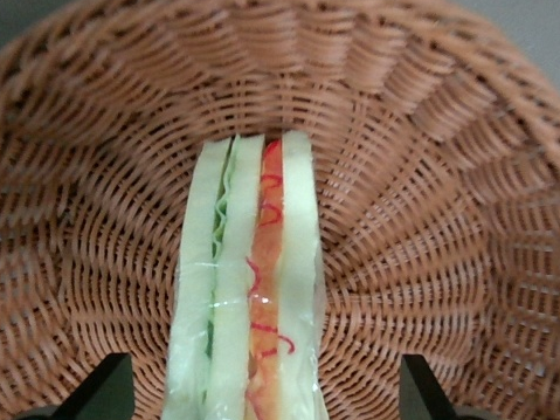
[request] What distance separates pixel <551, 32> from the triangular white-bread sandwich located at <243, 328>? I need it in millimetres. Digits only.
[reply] 192
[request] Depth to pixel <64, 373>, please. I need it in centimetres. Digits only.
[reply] 24.3
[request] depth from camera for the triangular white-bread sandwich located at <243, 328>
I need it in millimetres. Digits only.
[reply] 149
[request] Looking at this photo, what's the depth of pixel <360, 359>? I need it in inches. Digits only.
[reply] 9.3
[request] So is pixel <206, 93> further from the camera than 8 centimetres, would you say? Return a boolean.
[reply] true
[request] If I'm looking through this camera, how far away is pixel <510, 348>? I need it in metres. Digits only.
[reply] 0.214
